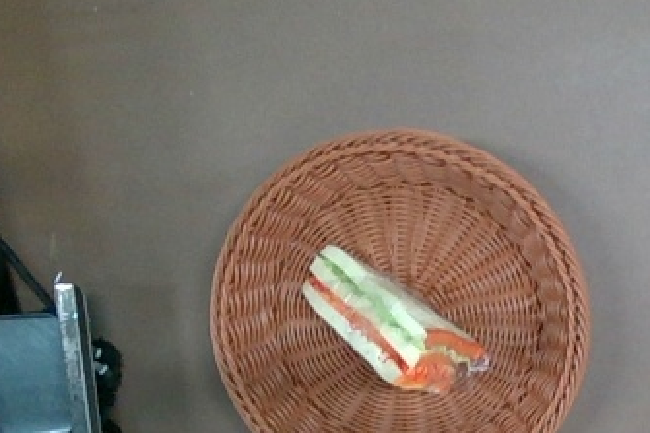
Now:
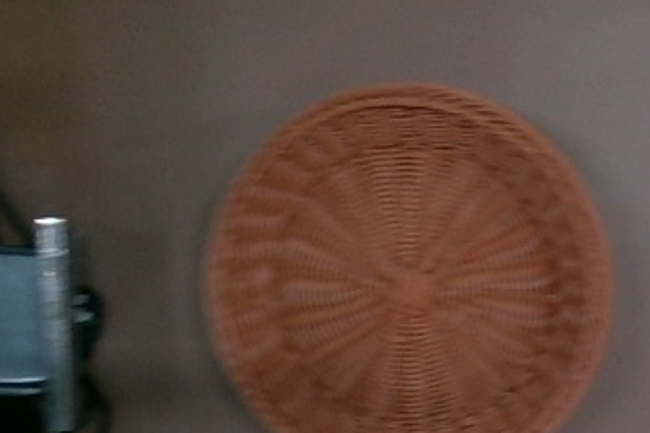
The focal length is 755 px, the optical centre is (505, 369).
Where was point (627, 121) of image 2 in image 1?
[595, 143]
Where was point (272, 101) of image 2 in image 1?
[259, 154]
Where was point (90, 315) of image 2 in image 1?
[108, 367]
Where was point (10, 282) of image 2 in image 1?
[34, 344]
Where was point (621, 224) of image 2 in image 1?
[598, 241]
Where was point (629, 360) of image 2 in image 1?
[617, 369]
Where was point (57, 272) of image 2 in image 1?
[74, 333]
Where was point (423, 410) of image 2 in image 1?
[424, 432]
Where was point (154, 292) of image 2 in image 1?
[165, 340]
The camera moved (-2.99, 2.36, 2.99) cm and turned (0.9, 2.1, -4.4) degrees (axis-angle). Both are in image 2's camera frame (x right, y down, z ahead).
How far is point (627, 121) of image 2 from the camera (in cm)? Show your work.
Same point in image 1: (595, 143)
Lens distortion: small
Corrected for the turn = (595, 143) rotated by (-0.9, -2.1, 4.4) degrees = (583, 163)
Shift in x = 583 - 627 = -44 px
Pixels from centre = 583 - 505 = 78 px
Depth = (focal length * move right - pixels from centre * move ahead) / shift = (755 * (-2.99) - 78 * 2.99) / (-44) = (-2257.45 - 233.22) / (-44) = -2490.67 / (-44) = 56.6 cm
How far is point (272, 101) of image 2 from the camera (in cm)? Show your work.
Same point in image 1: (259, 154)
Lens distortion: small
Corrected for the turn = (259, 154) rotated by (-0.9, -2.1, 4.4) degrees = (246, 145)
Shift in y = 145 - 101 = 44 px
Pixels from centre = 145 - 369 = -224 px
Depth = (focal length * move down - pixels from centre * move ahead) / shift = (755 * 2.36 - (-224) * 2.99) / 44 = (1781.8 - (-669.76)) / 44 = 2451.56 / 44 = 55.7 cm
